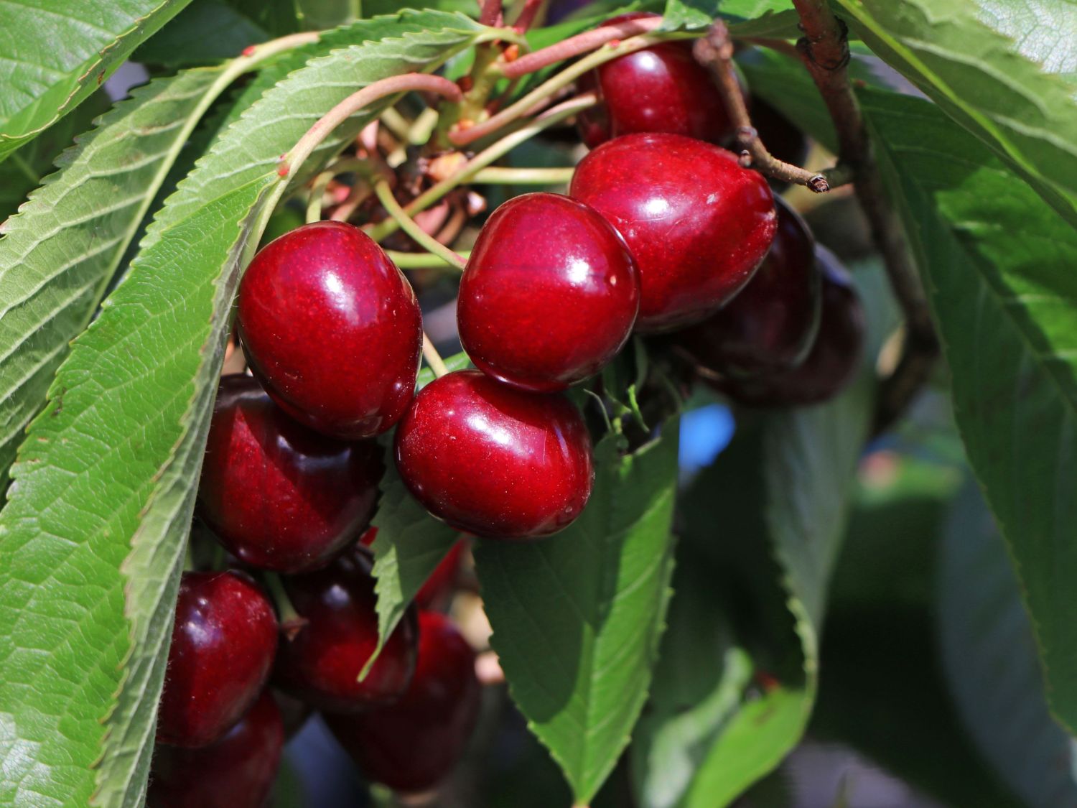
Operator: Let me know the depth of the dark red cherry at pixel x=332, y=330.
Robot: 18.5 centimeters
Operator: What distance is the cherry stem at pixel x=484, y=161 from the camera at?
Robot: 22.0 centimeters
Operator: Any idea how far the green leaf at pixel x=403, y=553 is from the twig at pixel x=740, y=118?
Robot: 6.9 centimeters
Operator: which one closer to camera, the green leaf at pixel x=403, y=553 or pixel x=1014, y=483?
Robot: the green leaf at pixel x=403, y=553
Operator: If I'm looking through this camera, how far away is pixel x=65, y=62?
Robot: 20.8 centimeters
Operator: What distance is pixel x=700, y=11 from the camera at?
Robot: 20.4 centimeters
